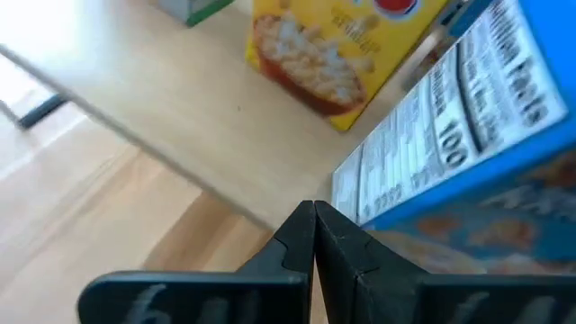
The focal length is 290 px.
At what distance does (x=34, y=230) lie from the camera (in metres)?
0.235

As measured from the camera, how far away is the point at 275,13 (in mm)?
134

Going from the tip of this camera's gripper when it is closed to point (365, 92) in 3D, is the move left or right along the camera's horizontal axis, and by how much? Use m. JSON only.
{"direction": "right", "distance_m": 0.026}

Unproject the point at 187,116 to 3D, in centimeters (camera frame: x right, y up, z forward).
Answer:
(-5.2, 2.4, 14.7)

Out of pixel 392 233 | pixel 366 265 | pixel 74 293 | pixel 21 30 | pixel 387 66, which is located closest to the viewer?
pixel 366 265

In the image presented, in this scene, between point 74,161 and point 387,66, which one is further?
point 74,161

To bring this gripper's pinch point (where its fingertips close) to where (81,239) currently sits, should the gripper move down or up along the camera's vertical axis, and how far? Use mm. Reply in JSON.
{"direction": "down", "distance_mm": 44}

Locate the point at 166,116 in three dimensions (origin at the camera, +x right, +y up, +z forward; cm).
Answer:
(-6.1, 2.4, 14.4)

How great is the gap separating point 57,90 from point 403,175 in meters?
0.161

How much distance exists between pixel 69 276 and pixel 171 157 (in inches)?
6.90

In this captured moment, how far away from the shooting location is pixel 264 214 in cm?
13.5

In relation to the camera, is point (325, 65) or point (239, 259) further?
point (239, 259)

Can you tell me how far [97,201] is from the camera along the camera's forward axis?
10.08 inches

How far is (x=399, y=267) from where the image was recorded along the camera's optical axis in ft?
0.198

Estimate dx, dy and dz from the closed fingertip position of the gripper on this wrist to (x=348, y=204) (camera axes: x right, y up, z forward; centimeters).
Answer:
(1.5, 0.2, 1.4)

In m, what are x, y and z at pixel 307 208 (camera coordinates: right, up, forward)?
(0.006, -0.015, 0.098)

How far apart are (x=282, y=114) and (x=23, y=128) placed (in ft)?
0.864

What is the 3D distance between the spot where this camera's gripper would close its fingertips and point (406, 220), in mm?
32

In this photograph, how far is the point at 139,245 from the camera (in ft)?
0.817

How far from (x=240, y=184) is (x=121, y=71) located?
0.086 metres

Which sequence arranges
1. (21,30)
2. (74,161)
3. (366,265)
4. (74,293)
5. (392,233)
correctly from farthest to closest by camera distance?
(74,161), (74,293), (21,30), (392,233), (366,265)

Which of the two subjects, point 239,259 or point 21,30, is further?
point 239,259

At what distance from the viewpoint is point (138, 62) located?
0.153 m

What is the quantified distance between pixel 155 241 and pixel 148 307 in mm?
245

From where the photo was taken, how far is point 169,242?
0.256 m

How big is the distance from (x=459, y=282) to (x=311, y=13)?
11.9 centimetres

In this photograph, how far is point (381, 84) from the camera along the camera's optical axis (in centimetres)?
13.1
